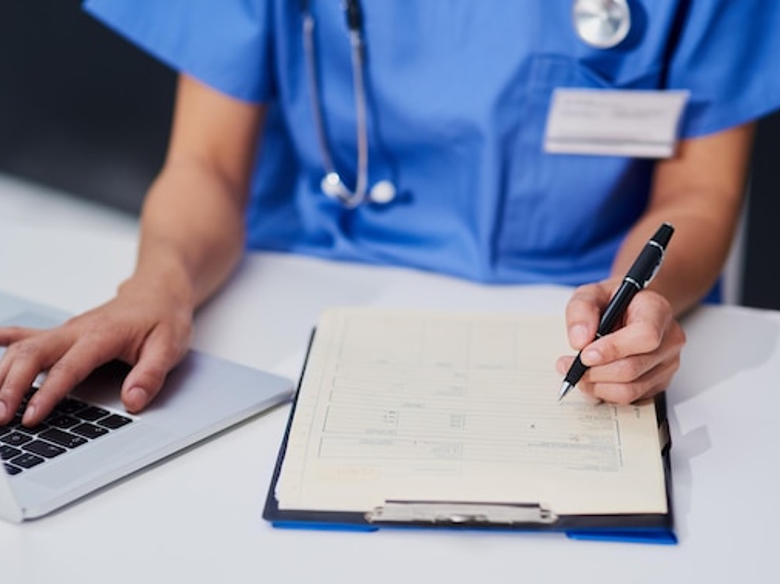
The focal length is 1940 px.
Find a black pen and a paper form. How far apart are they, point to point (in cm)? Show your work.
Black pen: at (625, 296), depth: about 114.2 cm
Paper form: at (460, 419), depth: about 112.7 cm
Difference across the image: about 12.2 cm
Depth difference = 114.2 - 112.7 = 1.5 cm
Total distance = sqrt(difference across the image^2 + depth difference^2) = sqrt(12.2^2 + 1.5^2) = 12.3 cm
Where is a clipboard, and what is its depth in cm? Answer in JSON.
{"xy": [475, 509], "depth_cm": 104.6}
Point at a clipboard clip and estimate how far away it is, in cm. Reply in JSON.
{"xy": [460, 513], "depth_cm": 104.4}
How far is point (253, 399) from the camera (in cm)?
117.4
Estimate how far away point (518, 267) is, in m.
1.463
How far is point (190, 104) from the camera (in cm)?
147.8
